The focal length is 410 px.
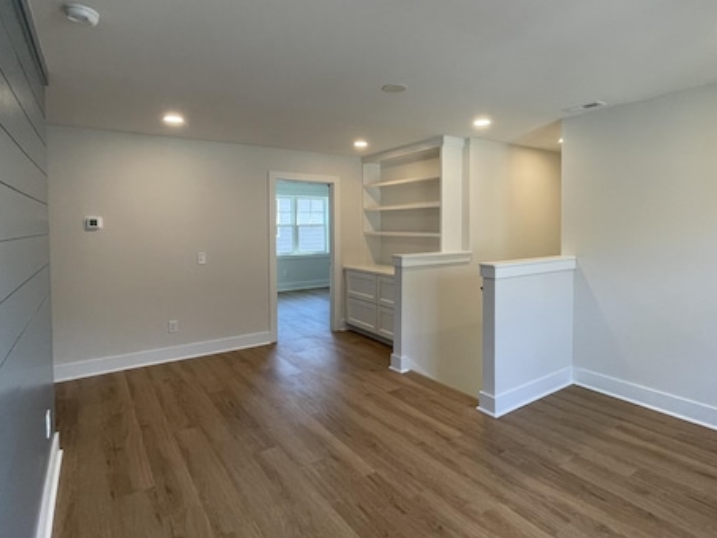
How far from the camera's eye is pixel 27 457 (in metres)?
1.72

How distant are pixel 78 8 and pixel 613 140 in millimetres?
3517

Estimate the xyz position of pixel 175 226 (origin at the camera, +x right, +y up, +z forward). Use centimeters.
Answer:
(-188, 47, 440)

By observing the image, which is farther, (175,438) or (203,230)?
(203,230)

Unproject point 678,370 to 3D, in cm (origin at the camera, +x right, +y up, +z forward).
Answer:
(234, -73, 286)

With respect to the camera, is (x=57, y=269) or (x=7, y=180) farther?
(x=57, y=269)

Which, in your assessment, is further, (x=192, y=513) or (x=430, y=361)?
(x=430, y=361)

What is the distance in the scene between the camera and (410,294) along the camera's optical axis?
13.3 feet

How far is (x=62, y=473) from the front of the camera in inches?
99.6

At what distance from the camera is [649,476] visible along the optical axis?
88.2 inches

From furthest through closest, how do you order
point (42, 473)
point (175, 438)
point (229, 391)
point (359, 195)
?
point (359, 195)
point (229, 391)
point (175, 438)
point (42, 473)

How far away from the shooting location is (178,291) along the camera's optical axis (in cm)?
448

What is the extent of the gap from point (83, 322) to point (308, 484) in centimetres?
294

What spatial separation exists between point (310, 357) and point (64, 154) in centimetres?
301

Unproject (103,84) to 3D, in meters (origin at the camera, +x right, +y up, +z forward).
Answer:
(-1.63, 1.21, 2.70)

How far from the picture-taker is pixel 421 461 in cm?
249

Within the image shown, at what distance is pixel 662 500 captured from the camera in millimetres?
2052

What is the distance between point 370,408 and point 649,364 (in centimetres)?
216

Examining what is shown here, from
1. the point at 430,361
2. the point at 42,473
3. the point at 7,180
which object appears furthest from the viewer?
the point at 430,361

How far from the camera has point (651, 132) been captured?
285 cm

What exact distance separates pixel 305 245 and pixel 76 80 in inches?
278

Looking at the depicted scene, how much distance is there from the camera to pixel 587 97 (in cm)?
280

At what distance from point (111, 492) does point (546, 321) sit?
3.10m
